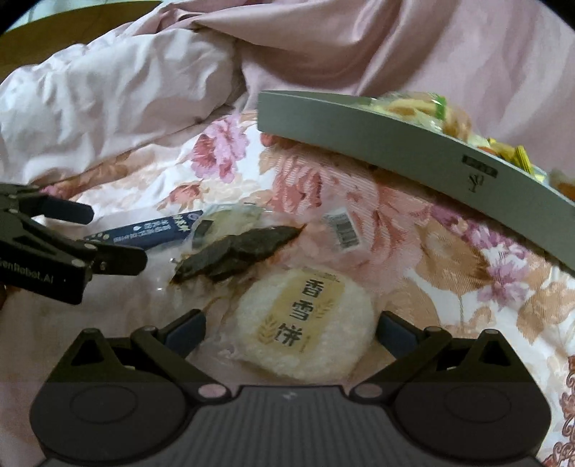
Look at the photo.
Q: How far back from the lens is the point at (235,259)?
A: Approximately 5.9 in
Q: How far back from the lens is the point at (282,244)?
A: Approximately 6.1 in
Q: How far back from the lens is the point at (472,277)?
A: Approximately 5.7 in
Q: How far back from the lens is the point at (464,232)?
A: Approximately 5.7 in
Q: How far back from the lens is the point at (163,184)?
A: Approximately 10.0 in
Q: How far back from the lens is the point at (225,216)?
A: Approximately 7.4 in
